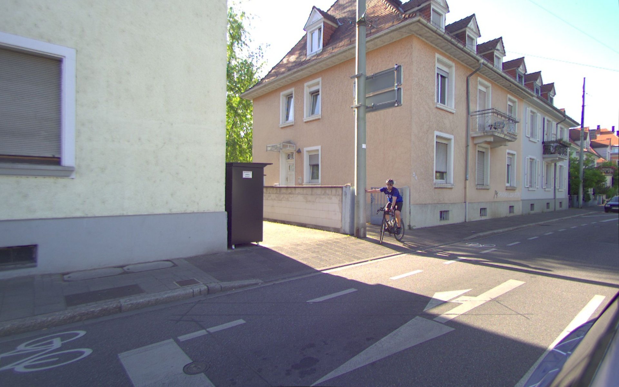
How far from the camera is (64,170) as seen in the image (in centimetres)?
527

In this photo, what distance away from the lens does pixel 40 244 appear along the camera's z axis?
5107mm

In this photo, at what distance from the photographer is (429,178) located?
42.3ft

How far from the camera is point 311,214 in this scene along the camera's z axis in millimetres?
11275

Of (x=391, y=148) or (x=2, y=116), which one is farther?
(x=391, y=148)

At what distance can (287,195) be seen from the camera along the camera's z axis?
12390 mm

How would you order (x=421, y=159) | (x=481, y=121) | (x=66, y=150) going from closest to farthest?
(x=66, y=150), (x=421, y=159), (x=481, y=121)

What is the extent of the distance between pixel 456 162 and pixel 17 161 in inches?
580

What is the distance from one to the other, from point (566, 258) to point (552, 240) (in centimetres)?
331

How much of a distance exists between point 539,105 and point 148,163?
25.7 meters

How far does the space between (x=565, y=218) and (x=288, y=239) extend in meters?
18.1

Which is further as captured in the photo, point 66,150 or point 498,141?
point 498,141

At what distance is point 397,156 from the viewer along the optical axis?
12.6 metres

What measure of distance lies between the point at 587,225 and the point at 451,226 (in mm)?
7777

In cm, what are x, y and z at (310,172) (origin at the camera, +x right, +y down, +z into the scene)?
(29, -88, 1697)

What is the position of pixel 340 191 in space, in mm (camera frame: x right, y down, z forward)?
(1136, 37, 10213)

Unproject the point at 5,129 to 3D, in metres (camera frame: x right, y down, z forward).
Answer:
(-4.67, -0.90, 4.99)

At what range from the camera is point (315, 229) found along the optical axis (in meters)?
10.6

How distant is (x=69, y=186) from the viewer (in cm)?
540

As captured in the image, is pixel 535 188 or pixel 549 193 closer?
pixel 535 188

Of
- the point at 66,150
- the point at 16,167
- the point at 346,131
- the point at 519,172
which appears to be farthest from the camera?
the point at 519,172

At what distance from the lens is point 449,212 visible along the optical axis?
46.4ft

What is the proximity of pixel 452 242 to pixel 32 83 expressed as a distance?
10471mm
